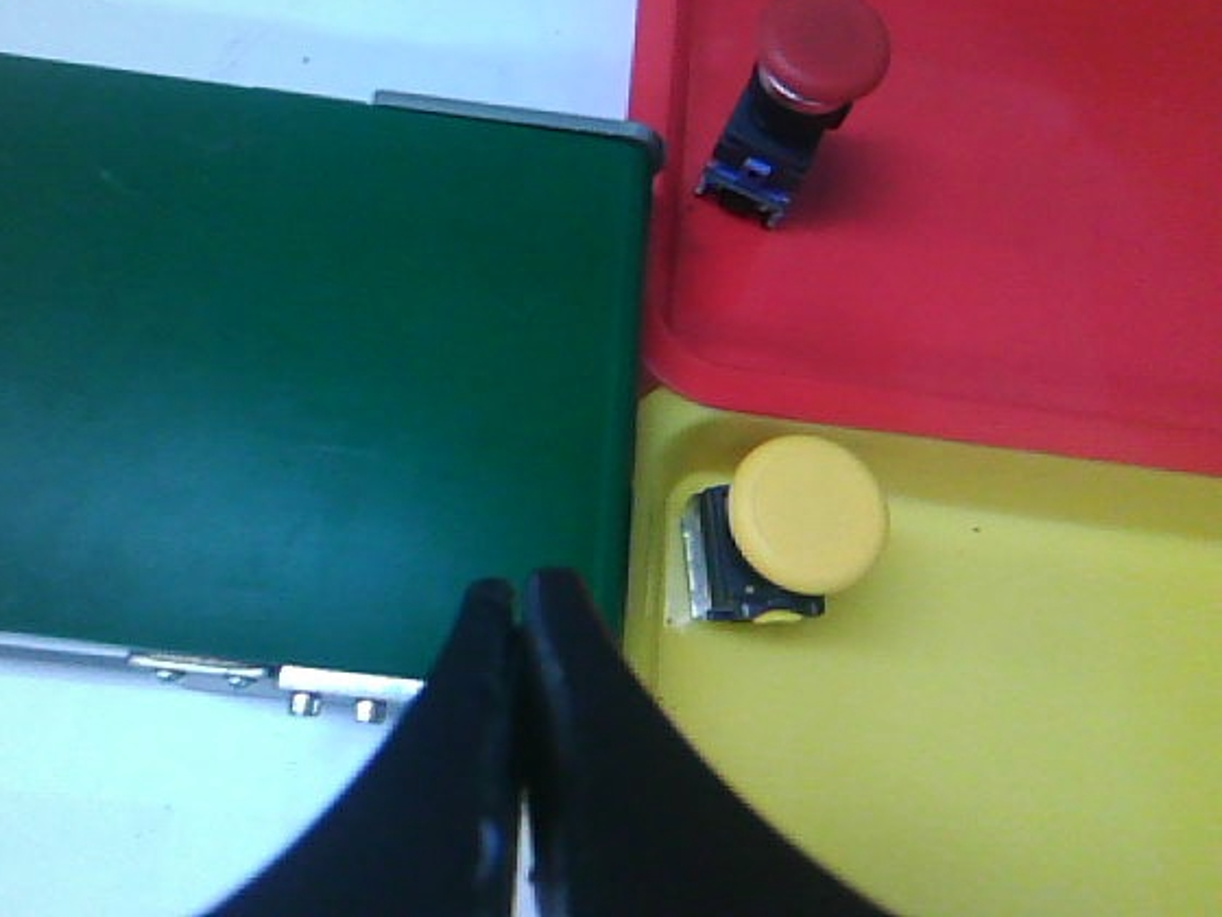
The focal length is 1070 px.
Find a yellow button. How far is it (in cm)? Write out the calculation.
Pixel: (808, 511)
Opposite edges: (729, 514), (887, 514)
Size in the image = 887 − 729 = 158 px
Physical size ≈ 3.7 cm
Distance = focal length × physical size / size in the image = 1070 × 3.7 / 158 = 25.1 cm
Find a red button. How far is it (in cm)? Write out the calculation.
Pixel: (821, 42)
Opposite edges: (762, 13), (883, 73)
Size in the image = √((883 − 762)² + (73 − 13)²) = 135 px
Physical size ≈ 3.8 cm
Distance = focal length × physical size / size in the image = 1070 × 3.8 / 135 = 30.1 cm
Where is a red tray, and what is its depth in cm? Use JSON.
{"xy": [991, 267], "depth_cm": 37.0}
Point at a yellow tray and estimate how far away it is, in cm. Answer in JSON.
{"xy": [987, 736], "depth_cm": 31.4}
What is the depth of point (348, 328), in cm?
27.1
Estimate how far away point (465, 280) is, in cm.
27.9
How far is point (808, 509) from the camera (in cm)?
25.6
